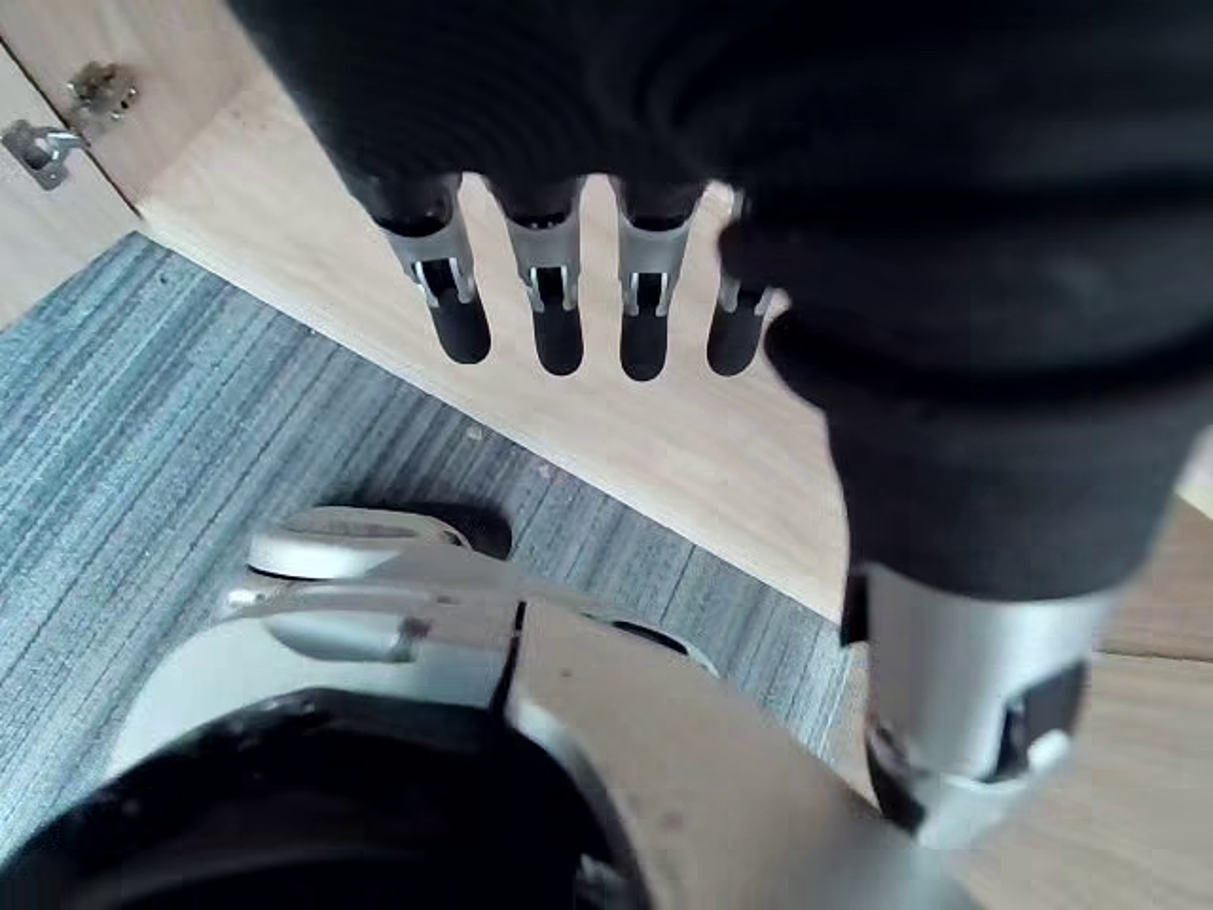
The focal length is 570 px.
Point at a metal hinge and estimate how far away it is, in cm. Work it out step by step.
Position in the image: (103, 90)
Opposite edges: (22, 166), (127, 68)
Apparent size = sqrt((127 - 22)^2 + (166 - 68)^2) = 144 px
Physical size: about 10.6 cm
Distance = focal length * physical size / apparent size = 570 * 10.6 / 144 = 42.0 cm
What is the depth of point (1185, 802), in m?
0.344
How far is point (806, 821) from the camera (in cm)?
6.6
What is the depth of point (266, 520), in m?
0.561
